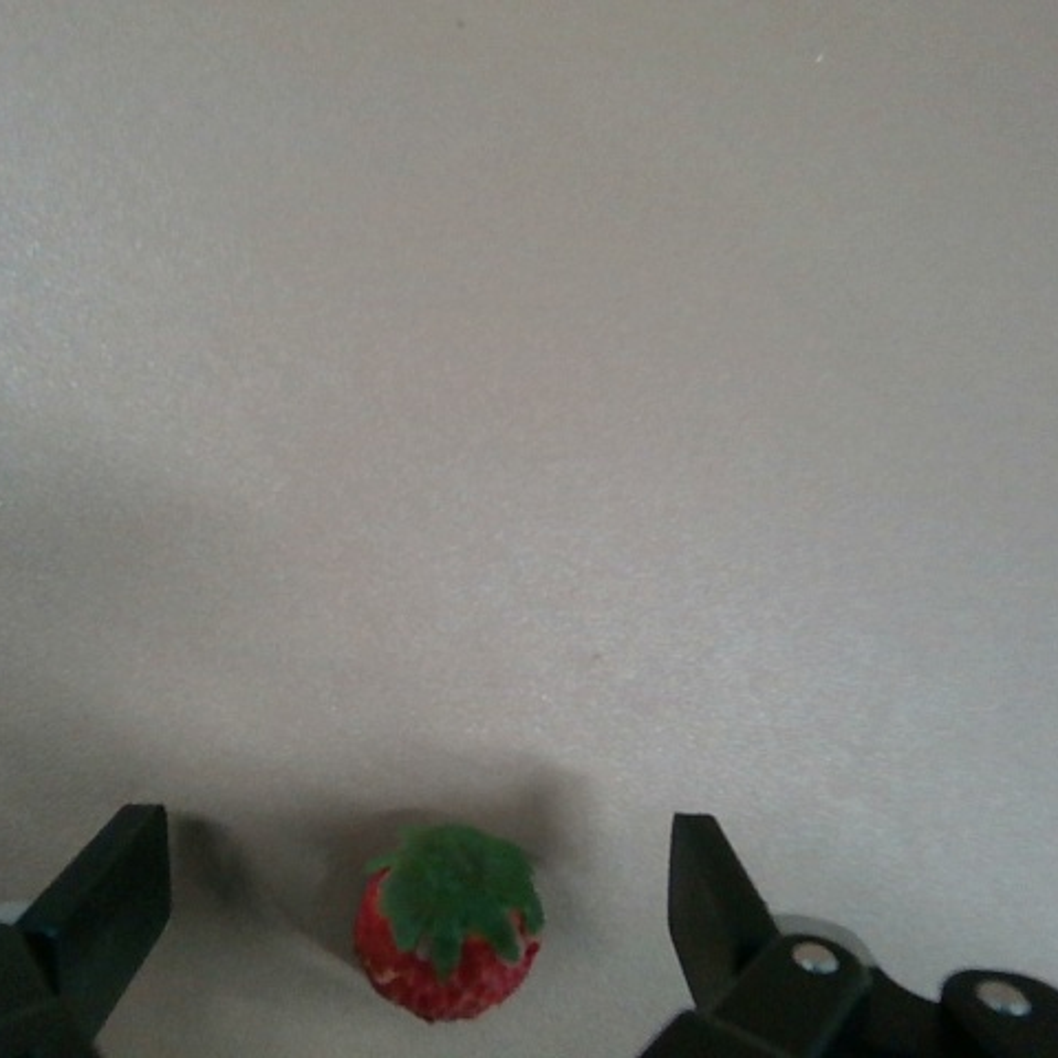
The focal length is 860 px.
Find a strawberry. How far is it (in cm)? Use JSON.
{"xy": [450, 920], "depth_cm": 13.4}
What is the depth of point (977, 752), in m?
0.184
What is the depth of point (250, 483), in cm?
15.8
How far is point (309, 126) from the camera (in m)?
0.164
